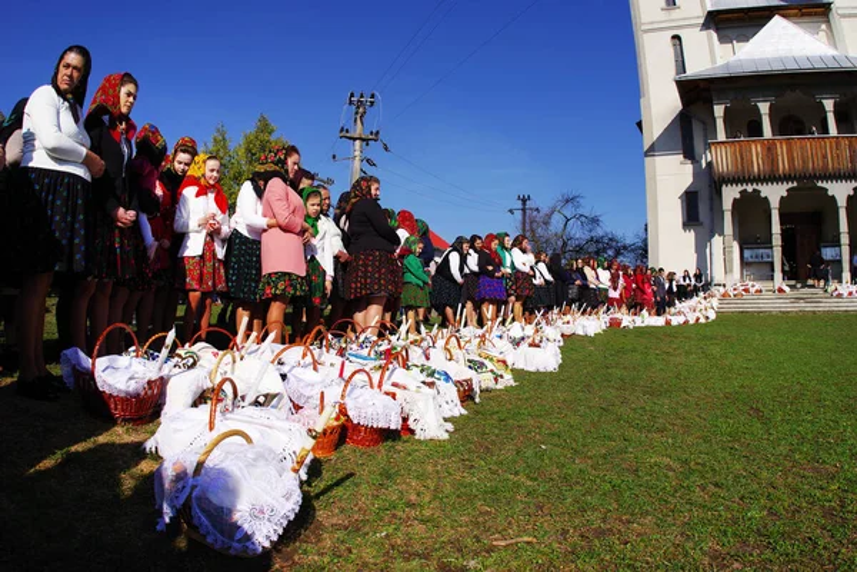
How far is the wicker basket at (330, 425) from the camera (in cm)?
335.5
